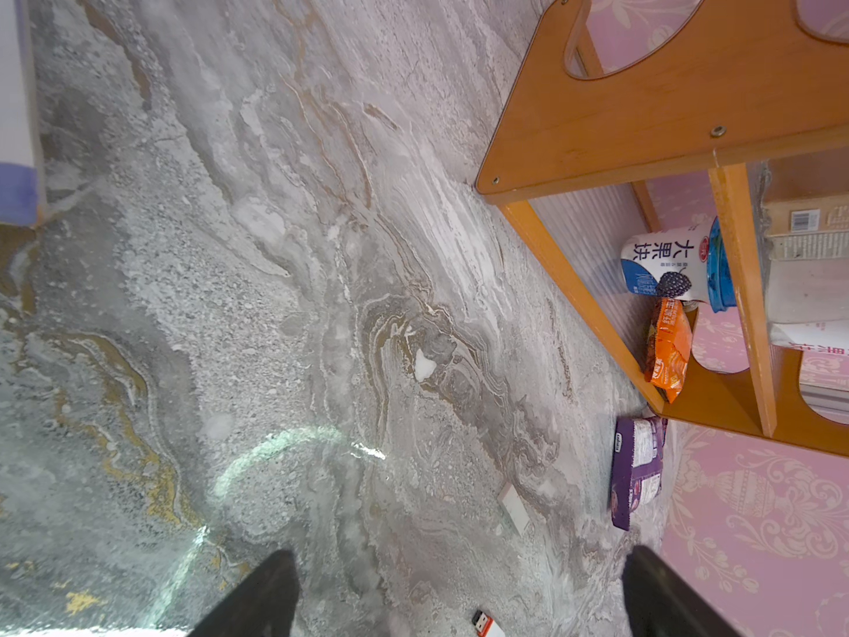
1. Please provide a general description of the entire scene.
The photo shows a grey, marble-patterned surface with a wooden shelf standing at the upper right against pink, ornately patterned wallpaper. Several packaged items are on or near the shelf, including a white and blue container, an orange packet and a purple package. A few small objects lie on the surface, and two dark, blurred gripper tips appear at the lower edge.
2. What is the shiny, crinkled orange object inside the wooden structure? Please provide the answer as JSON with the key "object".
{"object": "orange plastic packet"}
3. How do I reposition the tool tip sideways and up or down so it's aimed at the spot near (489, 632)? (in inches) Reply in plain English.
Just 1.0 inches right and 11.1 inches down.
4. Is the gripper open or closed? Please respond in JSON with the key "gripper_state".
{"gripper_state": "open"}
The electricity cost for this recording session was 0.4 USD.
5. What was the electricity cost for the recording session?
The electricity cost was 0.4 USD.
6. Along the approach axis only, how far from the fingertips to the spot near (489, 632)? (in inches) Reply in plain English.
Around 5.5 inches forward.
